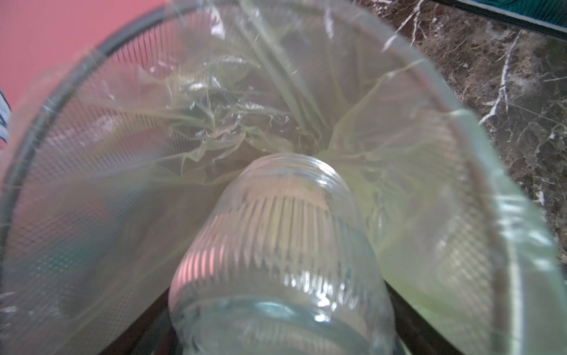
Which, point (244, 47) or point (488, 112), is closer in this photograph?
point (244, 47)

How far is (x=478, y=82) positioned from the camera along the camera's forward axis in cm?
35.2

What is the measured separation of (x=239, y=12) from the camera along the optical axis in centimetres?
11.3

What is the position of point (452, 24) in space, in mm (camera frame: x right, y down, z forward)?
(335, -266, 382)

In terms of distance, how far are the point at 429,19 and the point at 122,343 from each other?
1.913ft

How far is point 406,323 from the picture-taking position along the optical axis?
67 millimetres

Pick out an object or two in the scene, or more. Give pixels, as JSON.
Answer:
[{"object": "green-tinted bag", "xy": [215, 129]}, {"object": "clear ribbed jar", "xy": [275, 246]}]

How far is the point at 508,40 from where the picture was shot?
0.354 meters

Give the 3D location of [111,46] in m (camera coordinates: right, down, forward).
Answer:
(-0.107, -0.075, 0.127)

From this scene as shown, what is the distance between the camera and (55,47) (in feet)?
0.831

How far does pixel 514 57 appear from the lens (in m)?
0.347

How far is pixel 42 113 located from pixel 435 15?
58.7 cm

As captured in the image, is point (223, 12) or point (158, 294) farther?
point (158, 294)

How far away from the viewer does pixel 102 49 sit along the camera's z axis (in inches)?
5.00

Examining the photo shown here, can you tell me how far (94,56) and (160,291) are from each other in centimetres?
16.4

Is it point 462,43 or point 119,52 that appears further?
point 462,43

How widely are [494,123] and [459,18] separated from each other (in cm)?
20.6

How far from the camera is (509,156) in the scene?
321 mm
